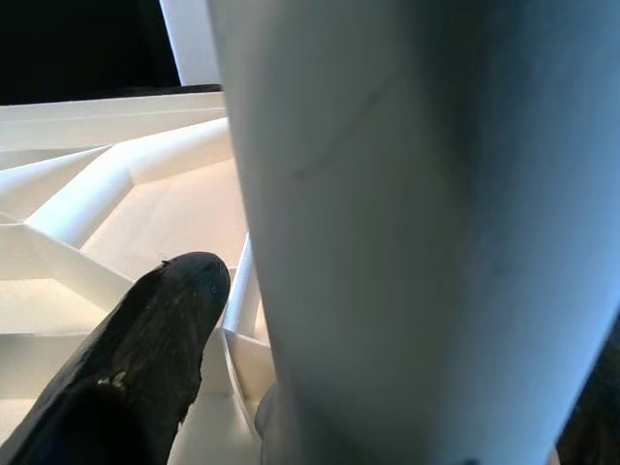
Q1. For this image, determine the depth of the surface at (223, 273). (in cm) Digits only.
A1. 9.2

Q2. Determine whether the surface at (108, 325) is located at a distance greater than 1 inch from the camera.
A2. yes

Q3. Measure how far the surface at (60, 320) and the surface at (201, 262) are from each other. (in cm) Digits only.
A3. 11.4

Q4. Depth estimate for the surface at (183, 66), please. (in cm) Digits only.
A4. 52.3

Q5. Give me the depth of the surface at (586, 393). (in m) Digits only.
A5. 0.062

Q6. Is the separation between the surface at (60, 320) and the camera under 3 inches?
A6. no

